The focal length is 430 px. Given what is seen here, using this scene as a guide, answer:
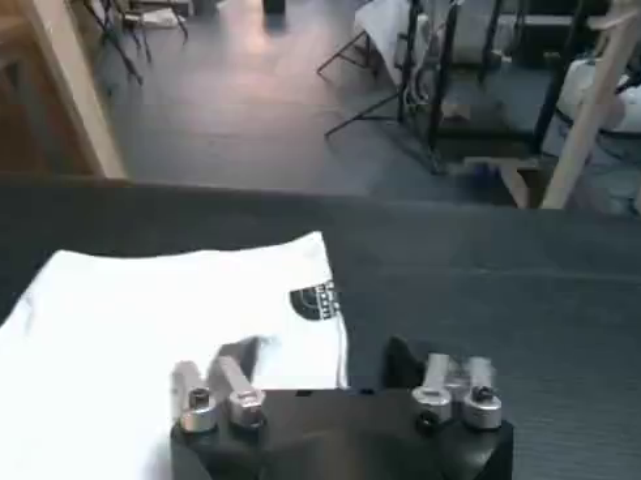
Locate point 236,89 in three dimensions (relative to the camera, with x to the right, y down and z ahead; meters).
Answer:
(-0.581, -1.040, 2.932)

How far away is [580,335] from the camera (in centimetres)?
23.2

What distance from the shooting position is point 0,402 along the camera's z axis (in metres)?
0.197

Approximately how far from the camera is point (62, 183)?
1.174ft

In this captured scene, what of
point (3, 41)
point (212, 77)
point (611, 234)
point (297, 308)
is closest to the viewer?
point (297, 308)

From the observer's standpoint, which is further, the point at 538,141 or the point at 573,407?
the point at 538,141

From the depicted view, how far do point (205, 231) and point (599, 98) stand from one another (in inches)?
53.67

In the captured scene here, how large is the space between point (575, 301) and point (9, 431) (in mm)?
302

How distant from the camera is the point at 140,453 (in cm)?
18.0

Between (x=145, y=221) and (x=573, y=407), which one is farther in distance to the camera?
(x=145, y=221)

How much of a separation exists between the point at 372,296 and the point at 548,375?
9.8 centimetres

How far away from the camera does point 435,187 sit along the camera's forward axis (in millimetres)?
1978

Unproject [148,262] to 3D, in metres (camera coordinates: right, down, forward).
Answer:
(-0.113, 0.015, 0.274)

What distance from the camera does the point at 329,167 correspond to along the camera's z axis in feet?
7.013

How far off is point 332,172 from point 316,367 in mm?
1918

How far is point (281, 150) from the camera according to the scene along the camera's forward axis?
227.1 cm

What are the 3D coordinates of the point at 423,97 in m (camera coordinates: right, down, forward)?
(0.582, -0.809, 2.442)

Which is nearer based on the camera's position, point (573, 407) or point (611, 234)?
point (573, 407)

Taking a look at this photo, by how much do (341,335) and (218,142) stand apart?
88.80 inches

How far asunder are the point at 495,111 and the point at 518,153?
52.0 centimetres

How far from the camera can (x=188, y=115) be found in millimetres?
2607

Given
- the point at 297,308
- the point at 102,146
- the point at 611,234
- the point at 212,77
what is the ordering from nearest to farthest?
the point at 297,308 < the point at 611,234 < the point at 102,146 < the point at 212,77

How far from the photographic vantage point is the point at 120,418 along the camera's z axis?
0.192 m
